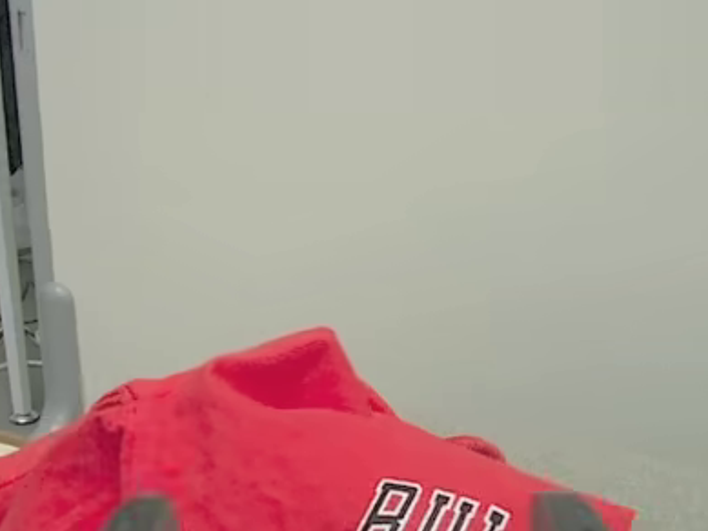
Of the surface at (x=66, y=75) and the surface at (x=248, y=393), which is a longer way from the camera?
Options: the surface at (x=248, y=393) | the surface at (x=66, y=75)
the surface at (x=66, y=75)

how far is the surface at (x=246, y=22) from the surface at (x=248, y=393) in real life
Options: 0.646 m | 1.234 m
0.646 m

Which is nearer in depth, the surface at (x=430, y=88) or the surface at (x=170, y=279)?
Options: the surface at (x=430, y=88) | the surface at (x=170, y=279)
the surface at (x=430, y=88)

